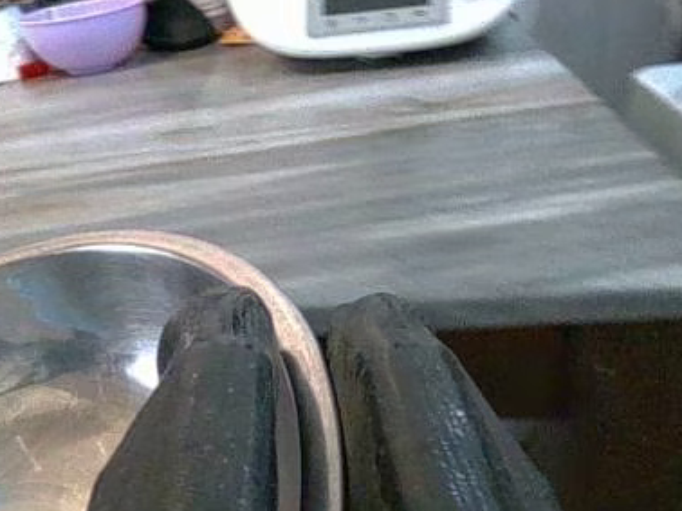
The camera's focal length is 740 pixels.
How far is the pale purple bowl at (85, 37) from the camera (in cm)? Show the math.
Actual span ~ 12.1 cm
Edge pixels: (32, 48), (145, 25)
Apparent span = sqrt((145 - 32)**2 + (48 - 25)**2) = 115 px
Distance from the camera = focal length * actual span / apparent span = 740 * 12.1 / 115 = 77.9 cm
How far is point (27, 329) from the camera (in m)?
0.178
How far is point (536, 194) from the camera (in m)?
0.366
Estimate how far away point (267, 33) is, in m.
0.629
